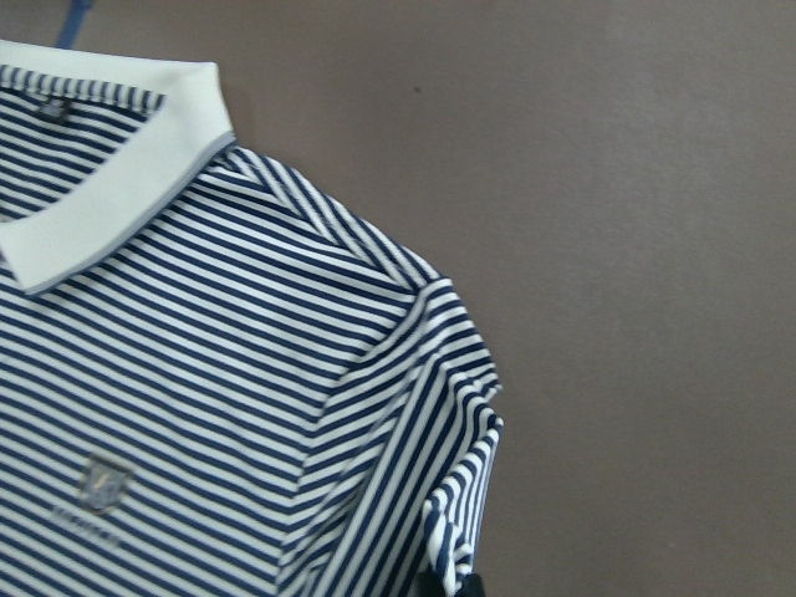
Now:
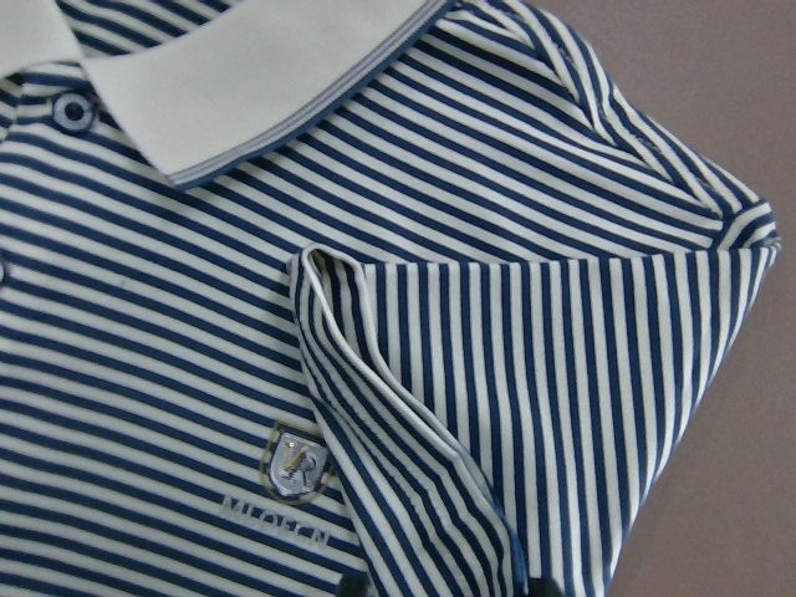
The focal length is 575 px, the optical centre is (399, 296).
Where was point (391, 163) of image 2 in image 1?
[177, 271]
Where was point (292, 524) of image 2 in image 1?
[97, 528]
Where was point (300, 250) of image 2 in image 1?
[114, 334]
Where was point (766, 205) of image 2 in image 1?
[446, 280]
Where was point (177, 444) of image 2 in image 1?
[29, 467]
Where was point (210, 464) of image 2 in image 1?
[48, 481]
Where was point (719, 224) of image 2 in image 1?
[411, 297]
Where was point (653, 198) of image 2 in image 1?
[362, 281]
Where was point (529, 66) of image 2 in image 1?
[262, 197]
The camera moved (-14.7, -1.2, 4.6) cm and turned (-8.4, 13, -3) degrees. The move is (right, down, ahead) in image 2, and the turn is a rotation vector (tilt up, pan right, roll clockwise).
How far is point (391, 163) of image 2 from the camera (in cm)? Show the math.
In image 1: (177, 271)
Lens distortion: small
With the camera's turn undone = (177, 271) rotated by (8.4, -13, 3) degrees = (7, 159)
Parallax in x = 7 - 391 = -384 px
Pixels from centre = 7 - 399 = -392 px
Depth = (focal length * move right - pixels from centre * move ahead) / parallax = (575 * (-14.7) - (-392) * 4.6) / (-384) = (-8452.5 - (-1803.2)) / (-384) = -6649.3 / (-384) = 17.3 cm
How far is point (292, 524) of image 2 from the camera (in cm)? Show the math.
In image 1: (97, 528)
Lens distortion: small
With the camera's turn undone = (97, 528) rotated by (8.4, -13, 3) degrees = (-86, 443)
Parallax in x = -86 - 292 = -378 px
Pixels from centre = -86 - 399 = -485 px
Depth = (focal length * move right - pixels from centre * move ahead) / parallax = (575 * (-14.7) - (-485) * 4.6) / (-378) = (-8452.5 - (-2231)) / (-378) = -6221.5 / (-378) = 16.5 cm
